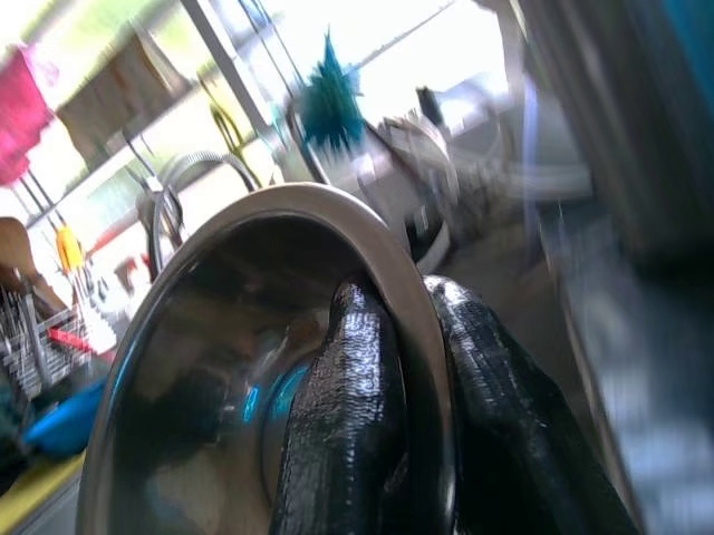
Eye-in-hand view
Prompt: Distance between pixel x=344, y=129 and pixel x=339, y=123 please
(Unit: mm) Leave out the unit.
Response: 7

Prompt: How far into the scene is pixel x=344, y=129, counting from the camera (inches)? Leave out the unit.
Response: 15.3

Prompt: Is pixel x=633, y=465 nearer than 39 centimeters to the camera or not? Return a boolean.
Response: true

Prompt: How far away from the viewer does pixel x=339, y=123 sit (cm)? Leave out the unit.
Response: 38.8

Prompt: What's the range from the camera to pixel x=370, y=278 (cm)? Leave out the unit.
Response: 8.9

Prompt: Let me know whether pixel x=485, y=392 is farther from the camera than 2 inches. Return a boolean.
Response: true

